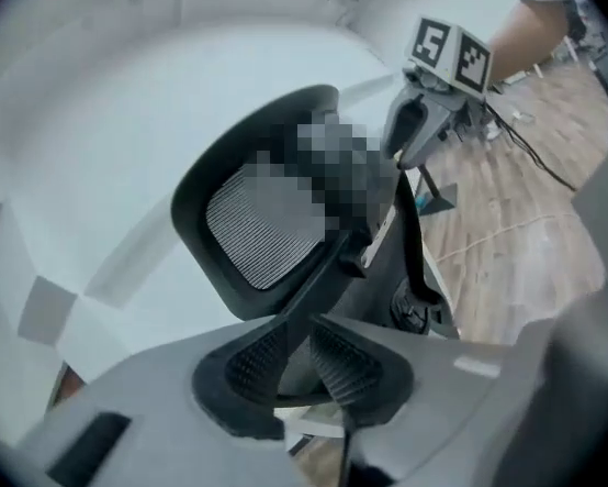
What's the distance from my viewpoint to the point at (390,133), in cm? roughly 21.2cm
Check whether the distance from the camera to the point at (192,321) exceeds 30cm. yes
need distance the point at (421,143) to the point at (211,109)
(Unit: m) roughly 1.048m
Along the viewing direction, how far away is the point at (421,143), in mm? roughly 169mm
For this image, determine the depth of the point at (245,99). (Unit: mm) roughly 786mm
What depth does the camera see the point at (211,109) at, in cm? roughly 68.4cm
